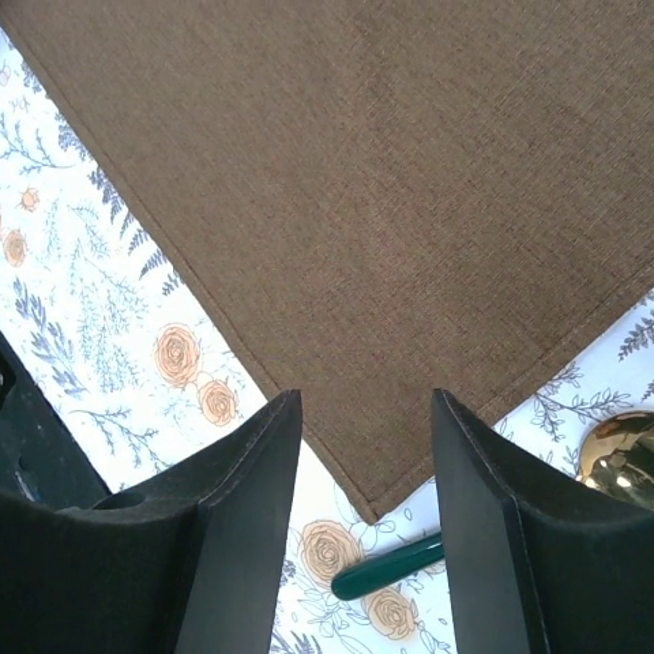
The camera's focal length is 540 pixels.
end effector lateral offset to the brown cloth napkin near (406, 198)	right by 0.02 m
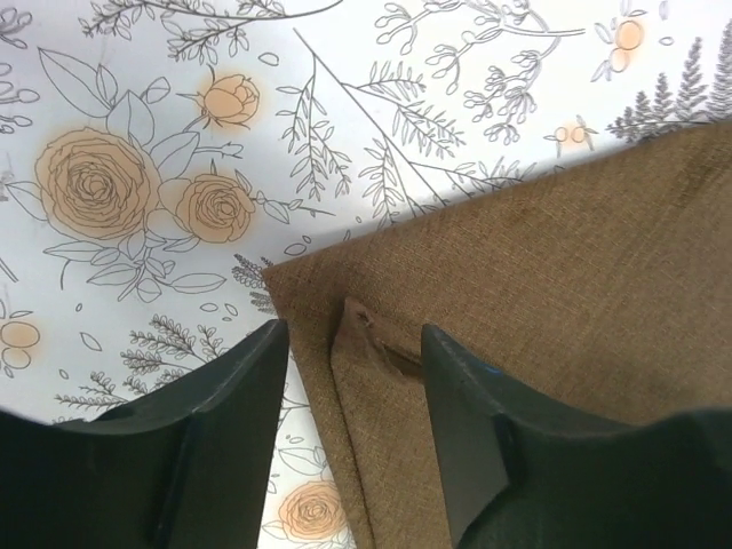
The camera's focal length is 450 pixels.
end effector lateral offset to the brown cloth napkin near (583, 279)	right by 0.11 m
